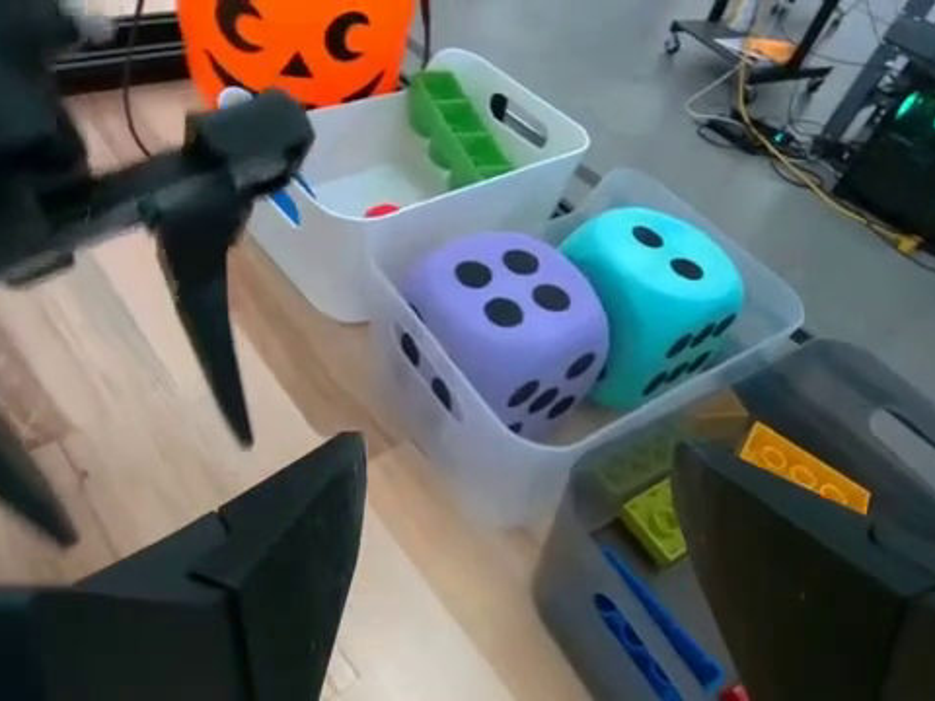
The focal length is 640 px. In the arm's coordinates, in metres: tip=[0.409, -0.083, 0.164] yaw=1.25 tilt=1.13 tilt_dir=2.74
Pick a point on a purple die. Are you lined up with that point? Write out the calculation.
Purple die: at (511, 333)
Going straight down, the gripper lands: below the image
Error right in the image ≈ 0.025 m
Error up in the image ≈ 0.126 m
Image right, in the arm's axes = (cos(yaw), sin(yaw)) = (cos(1.25), sin(1.25)) = (0.315, 0.949)
Image up, in the arm's axes = (-sin(yaw), cos(yaw)) = (-0.949, 0.315)
Move = error right × image right + error up × image up = 0.025 × (0.315, 0.949) + 0.126 × (-0.949, 0.315) = (-0.112, 0.063) m
New position = tip + move = (0.409, -0.083) + (-0.112, 0.063) = (0.297, -0.020) m
Length of the move = √((-0.112)² + 0.063²) = 0.129 m
Lined up (within 0.02 m)? 0.129 ≥ 0.02, so no
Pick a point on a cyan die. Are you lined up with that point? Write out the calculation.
Cyan die: at (667, 293)
Going straight down, the gripper lands: below the image
Error right in the image ≈ 0.102 m
Error up in the image ≈ 0.166 m
Image right, in the arm's axes = (cos(yaw), sin(yaw)) = (cos(1.25), sin(1.25)) = (0.315, 0.949)
Image up, in the arm's axes = (-sin(yaw), cos(yaw)) = (-0.949, 0.315)
Move = error right × image right + error up × image up = 0.102 × (0.315, 0.949) + 0.166 × (-0.949, 0.315) = (-0.125, 0.149) m
New position = tip + move = (0.409, -0.083) + (-0.125, 0.149) = (0.284, 0.066) m
Length of the move = √((-0.125)² + 0.149²) = 0.194 m
Lined up (within 0.02 m)? 0.194 ≥ 0.02, so no
